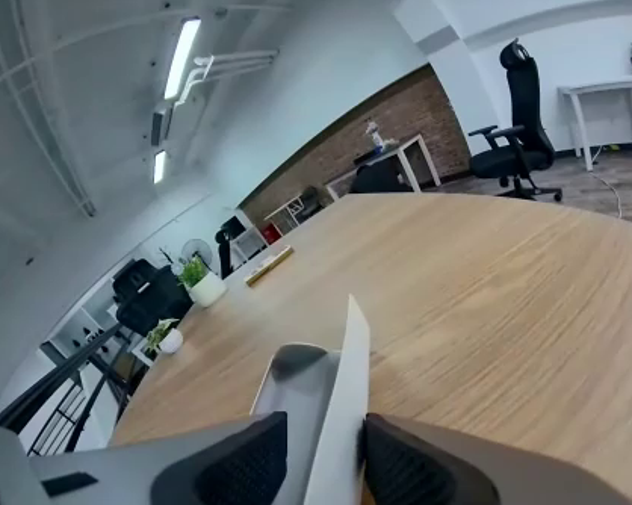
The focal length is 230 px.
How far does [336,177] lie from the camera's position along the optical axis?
115.55 inches

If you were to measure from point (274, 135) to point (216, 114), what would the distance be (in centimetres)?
147.1

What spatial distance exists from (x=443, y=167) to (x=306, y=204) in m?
2.46

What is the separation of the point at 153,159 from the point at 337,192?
386.6cm

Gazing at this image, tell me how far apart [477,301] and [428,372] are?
61 millimetres

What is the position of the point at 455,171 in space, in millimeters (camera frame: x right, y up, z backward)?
(1728, 1087, -2607)

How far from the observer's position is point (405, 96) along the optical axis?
8.116ft

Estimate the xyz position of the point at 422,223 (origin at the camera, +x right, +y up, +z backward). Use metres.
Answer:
(0.138, 0.042, -0.284)

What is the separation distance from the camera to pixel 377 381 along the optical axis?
0.403ft

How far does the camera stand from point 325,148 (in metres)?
3.58

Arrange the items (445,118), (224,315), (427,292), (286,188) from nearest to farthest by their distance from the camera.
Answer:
(427,292)
(224,315)
(445,118)
(286,188)

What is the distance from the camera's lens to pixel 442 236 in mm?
227

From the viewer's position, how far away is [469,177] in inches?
97.30

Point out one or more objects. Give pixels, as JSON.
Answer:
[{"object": "pale lid", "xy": [337, 413]}]

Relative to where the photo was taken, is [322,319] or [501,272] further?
[322,319]

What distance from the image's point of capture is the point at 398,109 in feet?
8.63

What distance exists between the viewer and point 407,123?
8.734ft

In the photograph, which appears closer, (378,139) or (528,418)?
(528,418)
